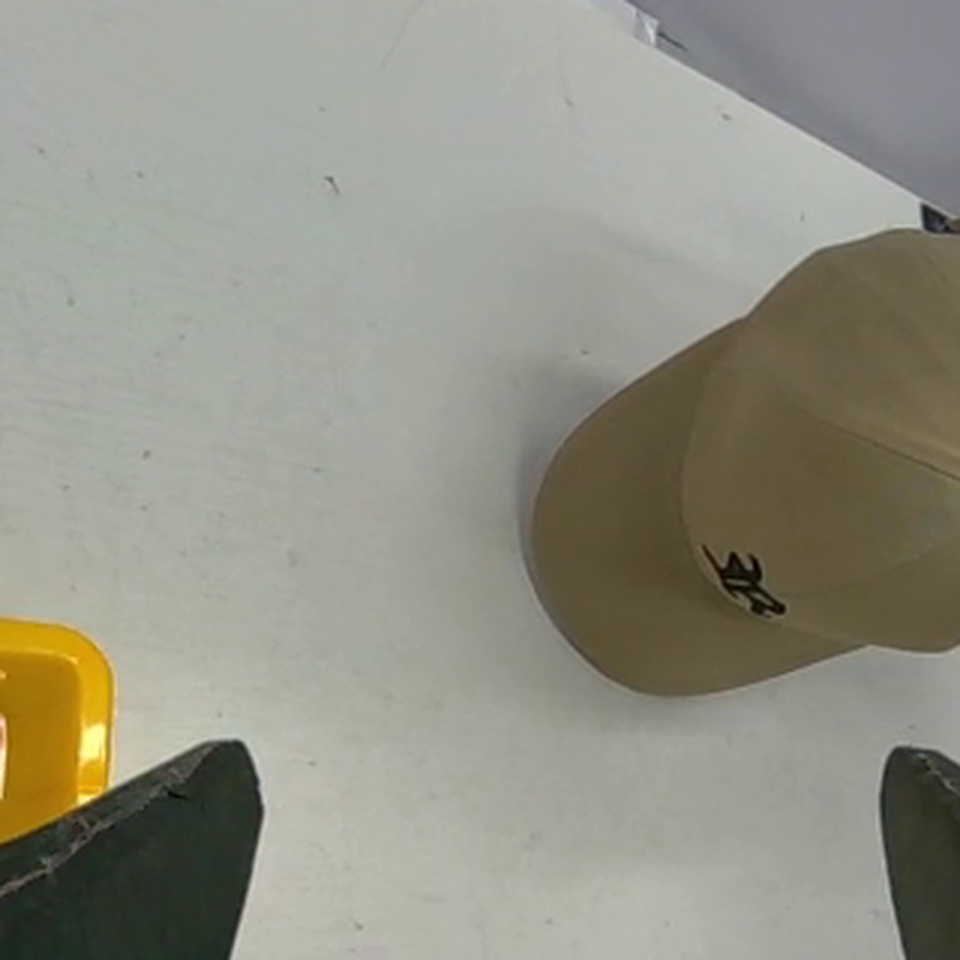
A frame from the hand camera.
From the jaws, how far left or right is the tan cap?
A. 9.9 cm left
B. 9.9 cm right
B
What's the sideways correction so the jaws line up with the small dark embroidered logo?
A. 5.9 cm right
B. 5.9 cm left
A
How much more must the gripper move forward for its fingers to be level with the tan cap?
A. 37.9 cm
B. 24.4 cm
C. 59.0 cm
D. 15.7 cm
B
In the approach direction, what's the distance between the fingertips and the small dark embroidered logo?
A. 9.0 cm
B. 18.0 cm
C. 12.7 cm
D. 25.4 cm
D
